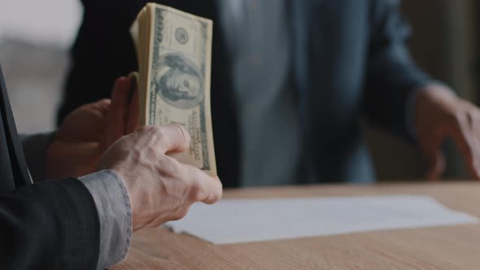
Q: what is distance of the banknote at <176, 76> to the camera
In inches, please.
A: 28.5 inches.
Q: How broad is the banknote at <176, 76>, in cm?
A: 6.7 centimeters.
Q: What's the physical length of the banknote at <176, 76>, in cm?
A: 15.6 centimeters.
